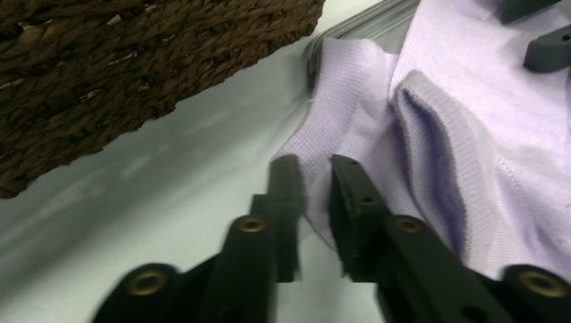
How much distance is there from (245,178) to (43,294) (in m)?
0.070

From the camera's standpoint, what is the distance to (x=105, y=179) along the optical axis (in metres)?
0.101

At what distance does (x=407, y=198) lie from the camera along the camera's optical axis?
0.094 metres

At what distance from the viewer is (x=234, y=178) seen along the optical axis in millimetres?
110

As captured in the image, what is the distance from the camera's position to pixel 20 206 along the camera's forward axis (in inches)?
3.67

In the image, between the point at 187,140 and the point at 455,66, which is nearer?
the point at 187,140

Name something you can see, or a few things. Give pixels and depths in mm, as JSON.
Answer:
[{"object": "lilac sock", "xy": [465, 135], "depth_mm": 88}]

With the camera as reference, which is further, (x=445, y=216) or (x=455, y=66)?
(x=455, y=66)

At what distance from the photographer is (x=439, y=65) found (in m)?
0.130

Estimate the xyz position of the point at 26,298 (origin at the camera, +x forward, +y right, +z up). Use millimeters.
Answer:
(85, -76, -40)

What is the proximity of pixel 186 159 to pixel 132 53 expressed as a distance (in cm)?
4.1

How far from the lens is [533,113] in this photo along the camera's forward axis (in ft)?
0.402

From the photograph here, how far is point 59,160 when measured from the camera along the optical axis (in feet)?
0.302

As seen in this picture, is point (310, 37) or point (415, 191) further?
point (310, 37)

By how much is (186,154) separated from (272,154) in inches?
1.29

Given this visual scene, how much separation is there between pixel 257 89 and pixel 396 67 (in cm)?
5.9

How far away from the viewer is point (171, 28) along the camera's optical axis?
87 mm

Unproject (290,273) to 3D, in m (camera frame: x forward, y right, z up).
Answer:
(0.072, 0.001, -0.028)
